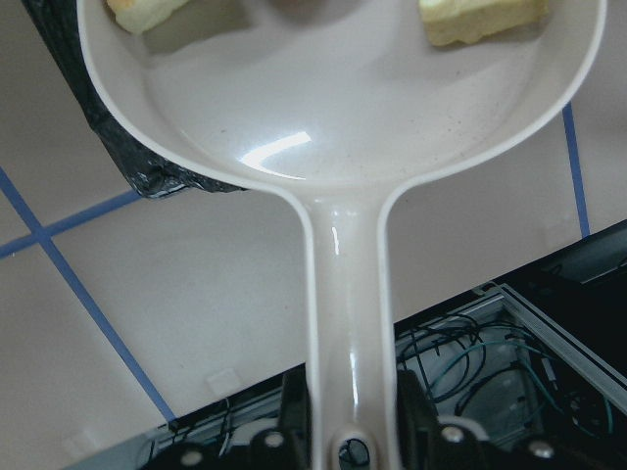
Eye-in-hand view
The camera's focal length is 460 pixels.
Figure out the depth difference between the point at (556, 150) and the closer point at (267, 154)
Reply in plain English.

Looks like 9.9 in.

Guess how far the point at (72, 125) is from the lens. Reply in plain English.

14.7 in.

What depth would a depth sensor at the camera report for the point at (77, 176)? Reply in plain English.

I'd estimate 15.3 in.

